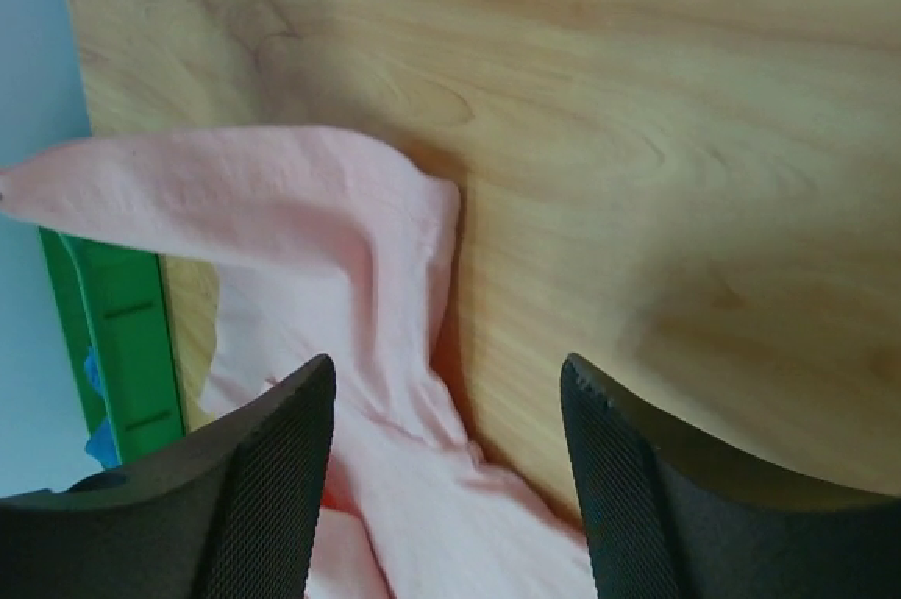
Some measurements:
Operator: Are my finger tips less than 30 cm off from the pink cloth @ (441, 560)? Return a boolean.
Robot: true
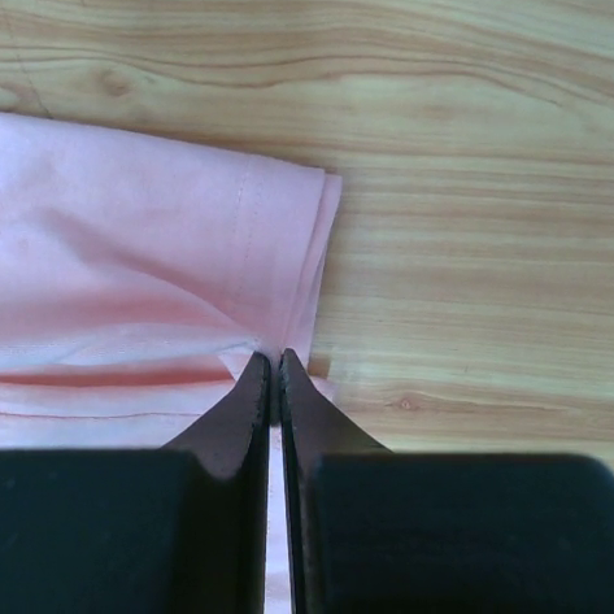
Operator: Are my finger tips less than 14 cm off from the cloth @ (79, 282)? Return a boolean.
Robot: true
